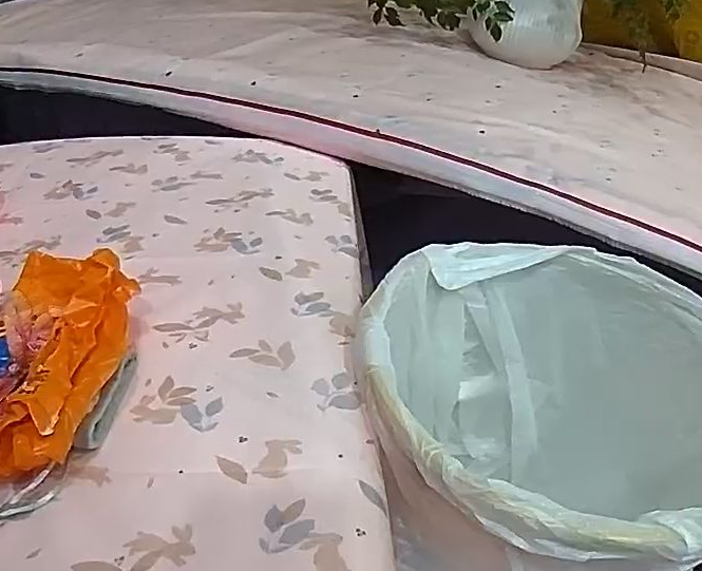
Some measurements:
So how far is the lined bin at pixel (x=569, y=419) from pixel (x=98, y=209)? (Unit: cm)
40.2

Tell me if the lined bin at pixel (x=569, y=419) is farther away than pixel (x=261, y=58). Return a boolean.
False

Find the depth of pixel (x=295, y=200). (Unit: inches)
19.7

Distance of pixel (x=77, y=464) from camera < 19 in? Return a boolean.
True

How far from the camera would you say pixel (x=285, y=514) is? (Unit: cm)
26.0

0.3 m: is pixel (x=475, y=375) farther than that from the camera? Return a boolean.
True

